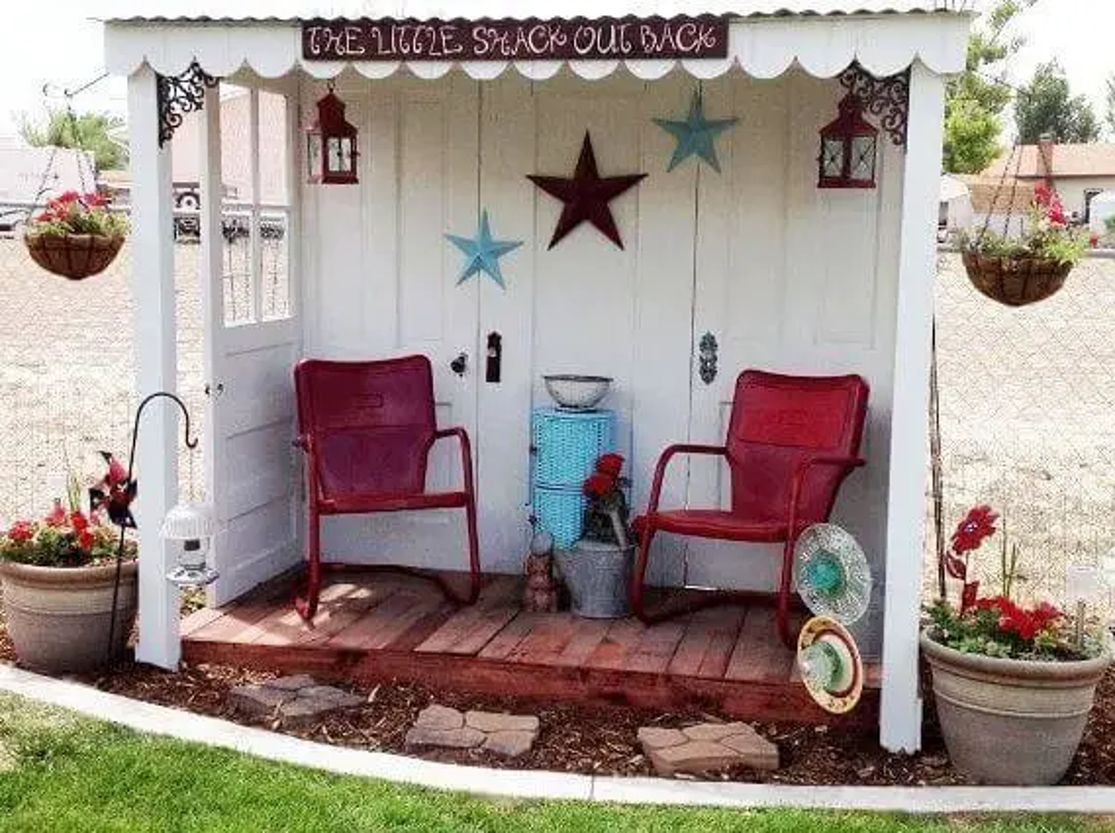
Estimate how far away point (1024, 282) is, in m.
4.438
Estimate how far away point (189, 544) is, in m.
4.391
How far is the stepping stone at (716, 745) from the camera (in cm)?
404.7
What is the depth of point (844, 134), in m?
5.020
